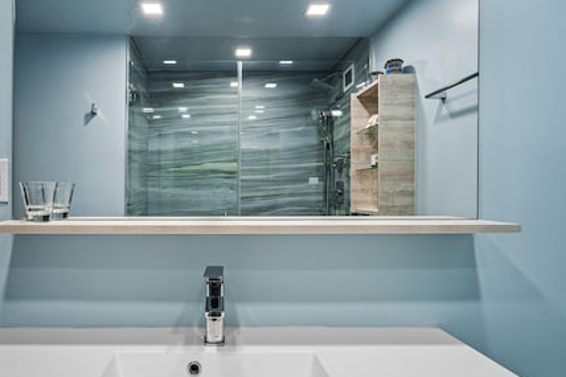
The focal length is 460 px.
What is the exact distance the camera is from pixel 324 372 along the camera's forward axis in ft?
3.55

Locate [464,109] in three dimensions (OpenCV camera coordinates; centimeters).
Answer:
(50, -22, 136)

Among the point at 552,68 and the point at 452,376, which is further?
the point at 552,68

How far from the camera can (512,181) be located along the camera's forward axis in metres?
1.39

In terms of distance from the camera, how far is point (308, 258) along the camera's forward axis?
1.33 metres

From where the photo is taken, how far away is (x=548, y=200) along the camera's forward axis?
1.40 m

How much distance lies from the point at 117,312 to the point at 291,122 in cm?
72

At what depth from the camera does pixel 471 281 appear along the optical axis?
1380 mm

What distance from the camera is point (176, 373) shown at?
1.12m

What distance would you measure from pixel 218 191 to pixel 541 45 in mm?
998

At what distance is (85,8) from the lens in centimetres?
124

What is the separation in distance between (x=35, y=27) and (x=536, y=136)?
144 cm

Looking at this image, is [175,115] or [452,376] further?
[175,115]

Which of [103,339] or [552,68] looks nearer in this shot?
[103,339]

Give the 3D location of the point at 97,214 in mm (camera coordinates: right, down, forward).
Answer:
(-514, 73, 1229)

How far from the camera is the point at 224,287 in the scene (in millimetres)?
1216

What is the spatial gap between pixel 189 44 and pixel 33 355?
90 cm

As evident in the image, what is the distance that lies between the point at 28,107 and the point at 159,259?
56 cm

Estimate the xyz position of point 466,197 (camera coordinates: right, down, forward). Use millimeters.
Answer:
(508, 26, 1369)

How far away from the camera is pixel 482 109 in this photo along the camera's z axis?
1.38m

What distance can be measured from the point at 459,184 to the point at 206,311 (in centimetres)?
79
